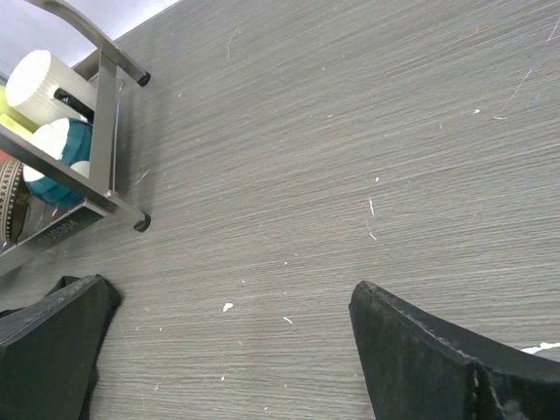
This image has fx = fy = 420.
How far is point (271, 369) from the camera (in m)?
0.336
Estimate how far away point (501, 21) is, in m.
0.335
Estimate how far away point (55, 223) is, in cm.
47.8
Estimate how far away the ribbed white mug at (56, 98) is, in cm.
53.5
